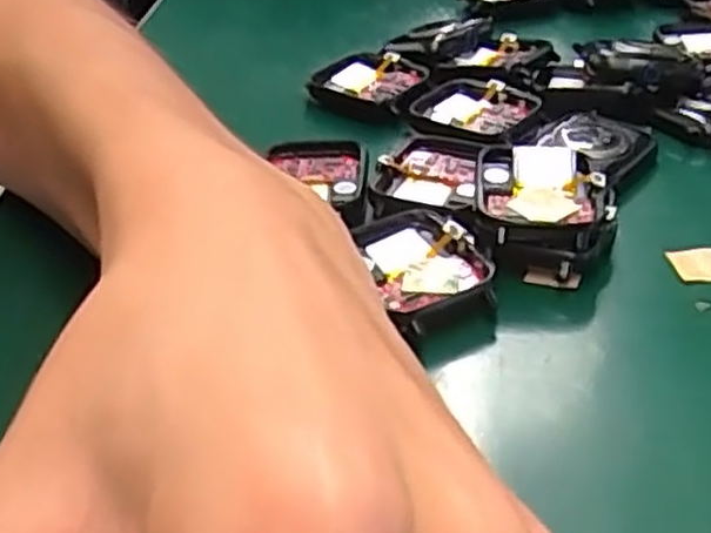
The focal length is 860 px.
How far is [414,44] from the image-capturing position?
0.36m

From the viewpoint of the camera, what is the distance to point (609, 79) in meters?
0.31

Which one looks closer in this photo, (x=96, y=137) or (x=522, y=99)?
(x=96, y=137)

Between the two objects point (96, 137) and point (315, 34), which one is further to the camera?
point (315, 34)

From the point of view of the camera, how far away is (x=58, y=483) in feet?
0.40

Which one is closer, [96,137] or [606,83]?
[96,137]

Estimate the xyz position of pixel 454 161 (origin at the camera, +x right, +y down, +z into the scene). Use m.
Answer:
(0.033, -0.035, 0.284)

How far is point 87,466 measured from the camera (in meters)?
0.12

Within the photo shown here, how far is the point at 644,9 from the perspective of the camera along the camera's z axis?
413 millimetres

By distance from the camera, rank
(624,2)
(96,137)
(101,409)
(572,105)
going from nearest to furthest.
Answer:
1. (101,409)
2. (96,137)
3. (572,105)
4. (624,2)

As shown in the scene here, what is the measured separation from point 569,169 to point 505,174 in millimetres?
19

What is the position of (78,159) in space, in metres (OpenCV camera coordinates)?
(-0.066, -0.026, 0.208)

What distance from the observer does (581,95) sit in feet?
1.02

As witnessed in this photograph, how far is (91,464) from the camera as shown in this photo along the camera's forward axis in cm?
12.1

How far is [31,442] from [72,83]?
125 mm

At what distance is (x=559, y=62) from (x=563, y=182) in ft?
0.37

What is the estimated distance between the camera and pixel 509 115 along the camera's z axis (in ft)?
1.03

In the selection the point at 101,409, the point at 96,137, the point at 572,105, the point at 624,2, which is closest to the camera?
the point at 101,409

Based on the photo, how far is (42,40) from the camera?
0.850 feet

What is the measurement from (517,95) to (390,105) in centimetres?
4.8

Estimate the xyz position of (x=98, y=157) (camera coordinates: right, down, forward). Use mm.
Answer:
(-57, -25, 194)

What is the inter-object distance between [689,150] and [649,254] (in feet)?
0.24
